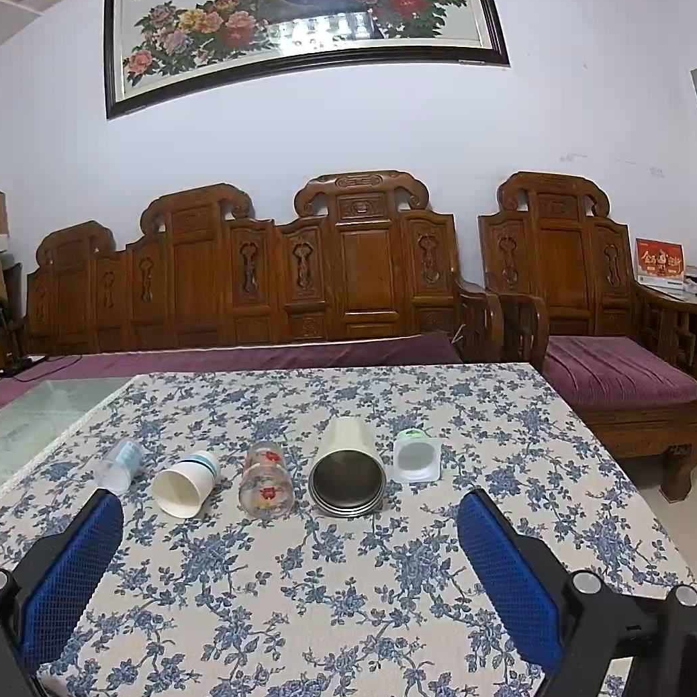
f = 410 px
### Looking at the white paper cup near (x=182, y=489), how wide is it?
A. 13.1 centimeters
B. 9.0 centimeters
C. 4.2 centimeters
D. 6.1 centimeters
D

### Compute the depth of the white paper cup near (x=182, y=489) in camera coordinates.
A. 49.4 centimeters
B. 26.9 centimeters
A

